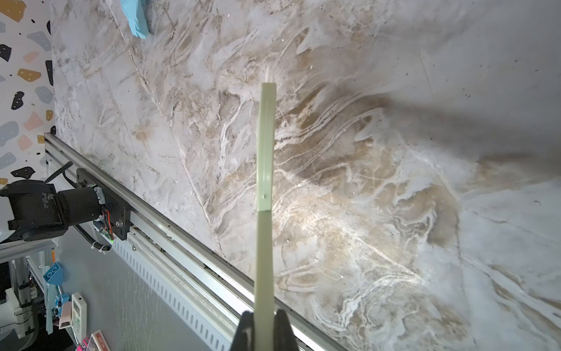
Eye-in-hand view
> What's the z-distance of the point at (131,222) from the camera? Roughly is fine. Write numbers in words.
forty-three centimetres
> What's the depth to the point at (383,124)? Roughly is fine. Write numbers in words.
twenty centimetres
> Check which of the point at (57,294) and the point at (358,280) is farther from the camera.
the point at (57,294)
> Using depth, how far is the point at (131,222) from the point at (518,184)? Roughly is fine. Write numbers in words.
fifty-one centimetres
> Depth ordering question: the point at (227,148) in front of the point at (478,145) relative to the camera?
no
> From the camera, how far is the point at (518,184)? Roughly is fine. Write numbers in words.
seventeen centimetres
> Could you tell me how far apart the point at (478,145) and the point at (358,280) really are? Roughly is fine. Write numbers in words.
fourteen centimetres
